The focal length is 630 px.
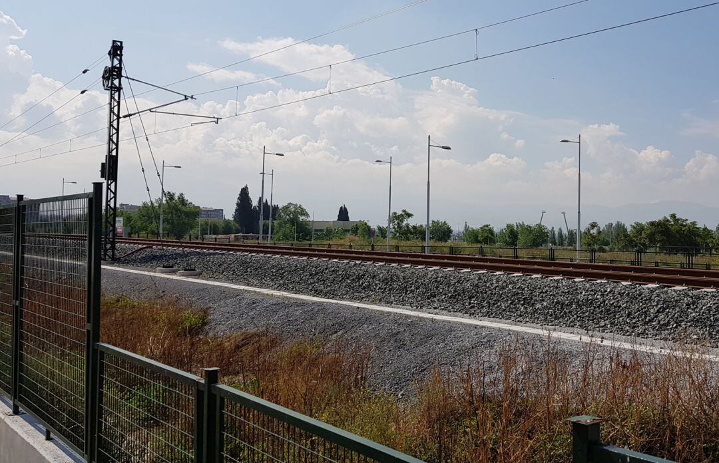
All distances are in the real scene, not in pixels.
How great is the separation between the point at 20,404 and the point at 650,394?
687 cm

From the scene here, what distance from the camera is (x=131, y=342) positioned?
11070 millimetres

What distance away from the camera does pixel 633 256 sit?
4119 cm

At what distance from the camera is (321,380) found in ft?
27.4

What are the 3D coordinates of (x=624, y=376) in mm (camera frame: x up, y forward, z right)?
(-1517, 6609, 2773)

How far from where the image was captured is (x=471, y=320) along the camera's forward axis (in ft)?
46.6

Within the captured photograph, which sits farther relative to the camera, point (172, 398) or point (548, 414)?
point (548, 414)

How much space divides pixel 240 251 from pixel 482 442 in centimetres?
2519

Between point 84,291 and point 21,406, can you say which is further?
point 21,406

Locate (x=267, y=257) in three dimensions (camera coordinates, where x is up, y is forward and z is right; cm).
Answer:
(-106, 2612, -382)

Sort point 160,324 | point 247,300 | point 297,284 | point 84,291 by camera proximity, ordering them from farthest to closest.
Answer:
point 297,284 → point 247,300 → point 160,324 → point 84,291

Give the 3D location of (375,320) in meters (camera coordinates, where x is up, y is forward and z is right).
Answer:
(-1.93, 13.67, 0.34)

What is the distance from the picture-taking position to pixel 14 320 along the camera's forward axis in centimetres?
734

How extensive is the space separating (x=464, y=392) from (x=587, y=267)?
15.0 m

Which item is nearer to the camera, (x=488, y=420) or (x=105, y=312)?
(x=488, y=420)

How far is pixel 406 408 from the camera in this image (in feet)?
26.9

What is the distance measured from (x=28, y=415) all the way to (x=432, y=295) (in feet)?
40.8

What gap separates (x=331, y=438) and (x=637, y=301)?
1371 cm

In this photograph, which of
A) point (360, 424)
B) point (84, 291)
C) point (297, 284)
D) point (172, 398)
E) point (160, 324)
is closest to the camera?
point (172, 398)

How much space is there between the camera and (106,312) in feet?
48.0

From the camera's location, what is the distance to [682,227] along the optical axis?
177 feet

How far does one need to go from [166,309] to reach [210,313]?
1349 millimetres

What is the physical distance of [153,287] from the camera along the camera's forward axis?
67.1 feet
